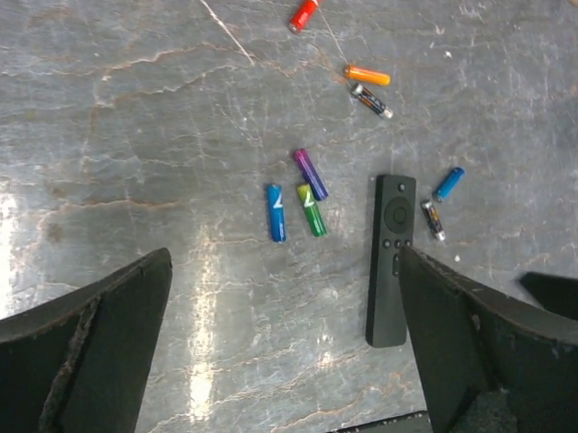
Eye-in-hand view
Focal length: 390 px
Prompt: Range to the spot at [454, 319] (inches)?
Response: Estimated at 3.9 in.

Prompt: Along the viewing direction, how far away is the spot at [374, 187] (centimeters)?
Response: It's roughly 34.5 cm from the lens.

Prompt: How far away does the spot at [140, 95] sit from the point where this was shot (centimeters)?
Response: It's 25.1 cm away.

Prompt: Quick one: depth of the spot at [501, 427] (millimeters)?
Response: 80 mm.

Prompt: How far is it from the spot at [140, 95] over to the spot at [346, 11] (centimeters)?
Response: Straight line: 18.5 cm.

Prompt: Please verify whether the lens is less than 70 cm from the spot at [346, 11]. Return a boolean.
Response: true

